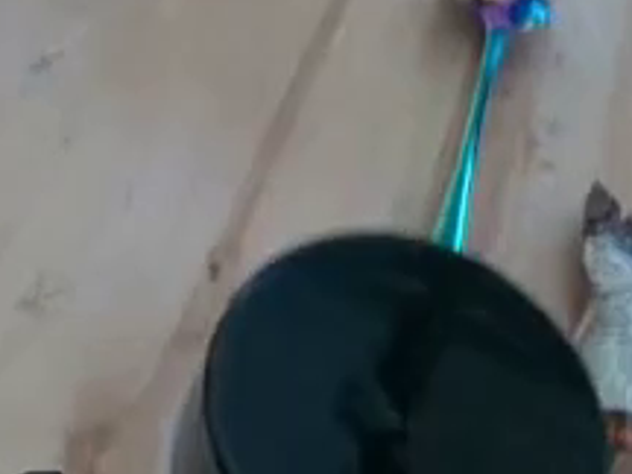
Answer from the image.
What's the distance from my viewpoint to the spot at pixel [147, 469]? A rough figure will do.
Depth: 0.20 meters.
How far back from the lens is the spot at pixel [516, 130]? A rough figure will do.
Somewhere near 0.28 meters.
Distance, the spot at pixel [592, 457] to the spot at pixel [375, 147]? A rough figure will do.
Somewhere around 0.17 meters.
